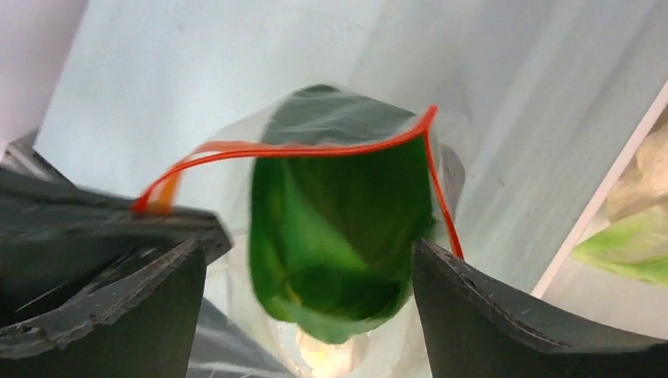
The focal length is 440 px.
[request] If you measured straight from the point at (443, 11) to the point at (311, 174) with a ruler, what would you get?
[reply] around 28.0 cm
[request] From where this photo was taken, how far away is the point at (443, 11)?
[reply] around 38.1 cm
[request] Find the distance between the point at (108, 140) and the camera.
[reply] around 53.3 cm
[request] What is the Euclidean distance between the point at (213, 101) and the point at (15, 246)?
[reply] around 37.0 cm
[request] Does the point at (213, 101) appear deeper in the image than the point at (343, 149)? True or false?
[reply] true
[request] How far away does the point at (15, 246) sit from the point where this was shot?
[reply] around 12.2 cm
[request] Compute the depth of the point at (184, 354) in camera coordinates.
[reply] around 12.4 cm
